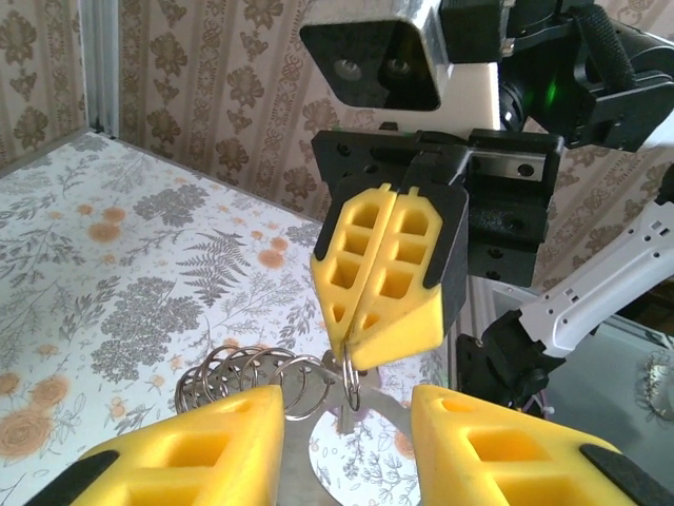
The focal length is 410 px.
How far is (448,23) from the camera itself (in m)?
0.119

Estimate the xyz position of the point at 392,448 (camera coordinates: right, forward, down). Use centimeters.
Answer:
(6.1, 48.2, 23.0)

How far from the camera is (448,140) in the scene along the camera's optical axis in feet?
0.566

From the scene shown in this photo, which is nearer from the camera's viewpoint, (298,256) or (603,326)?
(298,256)

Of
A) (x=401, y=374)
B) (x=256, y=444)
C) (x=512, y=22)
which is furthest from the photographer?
(x=401, y=374)

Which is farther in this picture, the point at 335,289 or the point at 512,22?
the point at 512,22

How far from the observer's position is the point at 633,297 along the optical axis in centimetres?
42.8

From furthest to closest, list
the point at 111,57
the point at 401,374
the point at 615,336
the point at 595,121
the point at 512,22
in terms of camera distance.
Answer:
the point at 615,336 > the point at 111,57 > the point at 401,374 > the point at 595,121 > the point at 512,22

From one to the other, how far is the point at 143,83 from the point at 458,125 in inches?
29.62

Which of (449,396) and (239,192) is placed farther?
(239,192)

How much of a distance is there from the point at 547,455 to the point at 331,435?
44.7 centimetres

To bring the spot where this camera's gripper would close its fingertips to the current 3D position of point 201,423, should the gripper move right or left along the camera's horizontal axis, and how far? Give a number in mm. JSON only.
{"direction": "left", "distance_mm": 27}

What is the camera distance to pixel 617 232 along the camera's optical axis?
2.423ft

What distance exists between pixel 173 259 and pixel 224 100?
0.322 meters

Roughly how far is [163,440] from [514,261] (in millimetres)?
155

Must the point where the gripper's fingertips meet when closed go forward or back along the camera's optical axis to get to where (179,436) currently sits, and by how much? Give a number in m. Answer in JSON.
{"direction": "back", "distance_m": 0.023}

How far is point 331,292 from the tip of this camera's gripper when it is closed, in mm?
58

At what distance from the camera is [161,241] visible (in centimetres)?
59.8

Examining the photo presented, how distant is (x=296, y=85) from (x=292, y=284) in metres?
0.336

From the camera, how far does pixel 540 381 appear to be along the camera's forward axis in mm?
482

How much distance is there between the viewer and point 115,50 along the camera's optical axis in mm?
709

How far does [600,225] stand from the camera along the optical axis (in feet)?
2.426

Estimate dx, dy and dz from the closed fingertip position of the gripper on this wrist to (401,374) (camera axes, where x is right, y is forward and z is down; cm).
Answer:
(8.3, 47.3, 13.3)

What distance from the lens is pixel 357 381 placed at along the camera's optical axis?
0.141 metres

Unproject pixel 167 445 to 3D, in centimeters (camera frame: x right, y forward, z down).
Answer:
(-2.9, 6.9, 3.2)

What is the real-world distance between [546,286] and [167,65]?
0.835 metres

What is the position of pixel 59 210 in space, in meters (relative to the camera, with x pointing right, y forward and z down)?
(-0.399, 0.577, -0.062)
